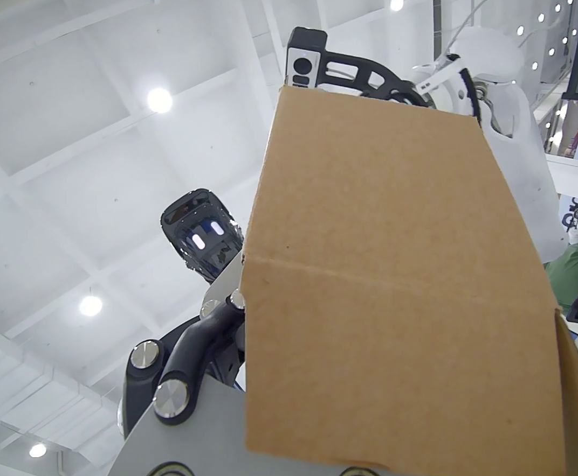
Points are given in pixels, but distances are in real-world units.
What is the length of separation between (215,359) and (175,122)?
4067 mm

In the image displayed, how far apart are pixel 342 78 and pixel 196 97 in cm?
388.3

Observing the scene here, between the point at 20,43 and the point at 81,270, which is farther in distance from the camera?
the point at 81,270

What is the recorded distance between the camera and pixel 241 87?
3.55 metres

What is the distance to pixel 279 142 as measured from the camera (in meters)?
0.07

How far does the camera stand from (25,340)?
3698mm

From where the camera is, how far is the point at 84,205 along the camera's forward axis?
132.52 inches

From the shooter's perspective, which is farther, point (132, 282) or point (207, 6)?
point (132, 282)

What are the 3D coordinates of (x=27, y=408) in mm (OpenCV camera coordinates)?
(-4348, 2874, 3926)

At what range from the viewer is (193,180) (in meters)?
3.84

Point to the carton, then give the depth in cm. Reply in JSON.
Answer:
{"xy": [390, 268], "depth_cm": 5.5}

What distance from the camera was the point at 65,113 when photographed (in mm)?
2866

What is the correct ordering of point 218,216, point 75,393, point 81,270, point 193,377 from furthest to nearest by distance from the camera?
point 75,393 → point 81,270 → point 218,216 → point 193,377

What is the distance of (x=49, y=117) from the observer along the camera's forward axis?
2.80m

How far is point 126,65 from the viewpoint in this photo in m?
2.94

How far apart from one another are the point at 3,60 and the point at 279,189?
4.46 metres

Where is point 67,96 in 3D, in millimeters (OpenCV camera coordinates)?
(-2733, -1732, 2801)

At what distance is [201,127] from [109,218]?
186.8cm
